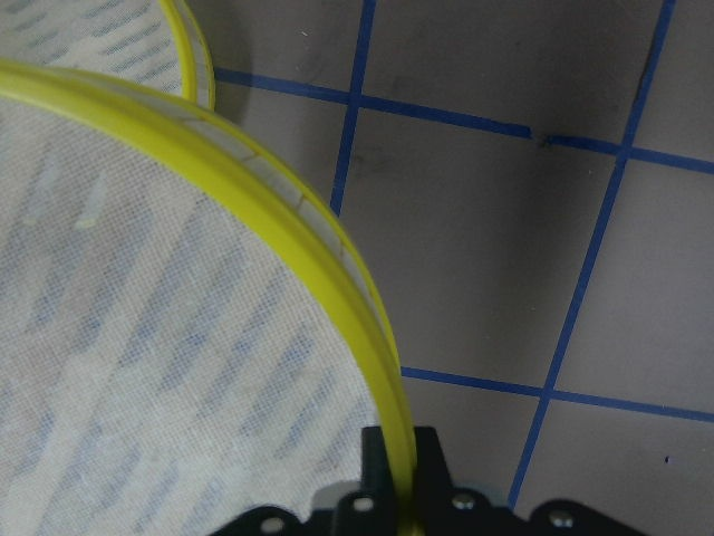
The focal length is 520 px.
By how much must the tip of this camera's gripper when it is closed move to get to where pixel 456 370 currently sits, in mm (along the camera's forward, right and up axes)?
(338, 79, -42)

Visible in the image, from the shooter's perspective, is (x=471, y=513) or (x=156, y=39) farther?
(x=156, y=39)

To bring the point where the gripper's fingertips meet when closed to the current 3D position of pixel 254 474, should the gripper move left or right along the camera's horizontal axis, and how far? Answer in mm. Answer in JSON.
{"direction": "left", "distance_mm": 44}

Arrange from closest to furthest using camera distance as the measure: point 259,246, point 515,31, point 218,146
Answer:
point 218,146, point 259,246, point 515,31

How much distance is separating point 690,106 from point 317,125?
1.025 ft

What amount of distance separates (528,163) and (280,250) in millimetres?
380

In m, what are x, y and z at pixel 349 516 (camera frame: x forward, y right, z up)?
(0.108, -0.003, -0.053)

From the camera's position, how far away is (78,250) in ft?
0.445

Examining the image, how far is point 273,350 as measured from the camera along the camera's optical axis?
146mm

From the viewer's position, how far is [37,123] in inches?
4.79

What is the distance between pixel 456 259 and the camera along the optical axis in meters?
0.466

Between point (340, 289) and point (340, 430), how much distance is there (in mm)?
59

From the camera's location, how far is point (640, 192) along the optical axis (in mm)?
450

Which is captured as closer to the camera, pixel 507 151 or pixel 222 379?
pixel 222 379

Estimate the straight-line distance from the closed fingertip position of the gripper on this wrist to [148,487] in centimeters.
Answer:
7.9

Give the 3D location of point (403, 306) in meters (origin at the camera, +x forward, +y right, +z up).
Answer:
(0.478, 0.037, -0.039)

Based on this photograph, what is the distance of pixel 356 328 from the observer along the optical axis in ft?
0.373

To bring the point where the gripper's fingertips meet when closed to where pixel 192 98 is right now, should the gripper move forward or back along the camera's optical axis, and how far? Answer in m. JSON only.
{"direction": "forward", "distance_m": 0.223}

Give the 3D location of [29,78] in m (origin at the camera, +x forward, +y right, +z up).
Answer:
(0.099, -0.065, 0.036)

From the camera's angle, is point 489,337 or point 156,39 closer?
point 156,39

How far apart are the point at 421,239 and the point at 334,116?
0.425 feet

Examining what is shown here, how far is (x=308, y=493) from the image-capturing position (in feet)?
0.525

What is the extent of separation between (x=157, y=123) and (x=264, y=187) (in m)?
0.024

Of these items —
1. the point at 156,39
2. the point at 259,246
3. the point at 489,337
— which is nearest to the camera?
the point at 259,246

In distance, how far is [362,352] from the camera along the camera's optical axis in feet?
0.380

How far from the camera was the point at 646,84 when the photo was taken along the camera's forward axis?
424 mm

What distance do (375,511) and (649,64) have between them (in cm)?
44.3
